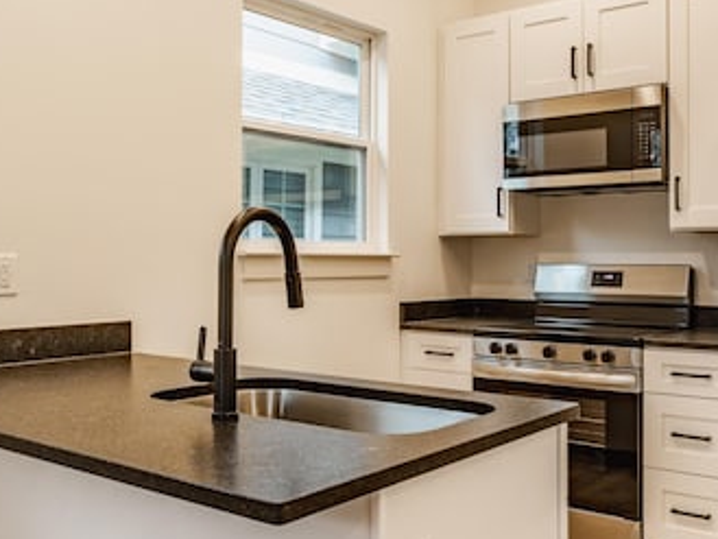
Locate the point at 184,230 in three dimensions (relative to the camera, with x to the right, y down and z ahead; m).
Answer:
(-0.58, -0.13, 2.84)

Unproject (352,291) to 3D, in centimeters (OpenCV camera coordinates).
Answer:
(-2, 9, 349)

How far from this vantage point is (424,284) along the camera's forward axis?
387 cm

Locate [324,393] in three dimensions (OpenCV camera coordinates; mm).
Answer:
(-82, 304, 2055)

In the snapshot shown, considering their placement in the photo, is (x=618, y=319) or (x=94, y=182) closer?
(x=94, y=182)

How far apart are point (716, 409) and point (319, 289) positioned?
5.10 feet

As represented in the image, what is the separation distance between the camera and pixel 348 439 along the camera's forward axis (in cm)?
140

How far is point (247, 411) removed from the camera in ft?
7.04

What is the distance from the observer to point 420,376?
3.67 meters

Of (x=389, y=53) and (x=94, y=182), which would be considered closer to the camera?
(x=94, y=182)

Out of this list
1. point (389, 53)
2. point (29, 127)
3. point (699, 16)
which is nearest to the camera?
point (29, 127)

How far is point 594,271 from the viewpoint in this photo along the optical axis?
11.9 feet

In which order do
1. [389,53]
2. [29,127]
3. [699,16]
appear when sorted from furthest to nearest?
[389,53]
[699,16]
[29,127]

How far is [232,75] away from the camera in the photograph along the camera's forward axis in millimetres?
2966

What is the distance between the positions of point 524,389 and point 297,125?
4.61 feet

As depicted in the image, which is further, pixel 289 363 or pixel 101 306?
pixel 289 363

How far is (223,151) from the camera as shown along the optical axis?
295 centimetres

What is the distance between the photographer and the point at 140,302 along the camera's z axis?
2712mm

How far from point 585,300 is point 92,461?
271 centimetres

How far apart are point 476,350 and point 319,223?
2.76 ft

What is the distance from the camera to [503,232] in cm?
370

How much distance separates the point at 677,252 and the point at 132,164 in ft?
7.34

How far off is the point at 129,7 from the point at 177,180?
0.56 m
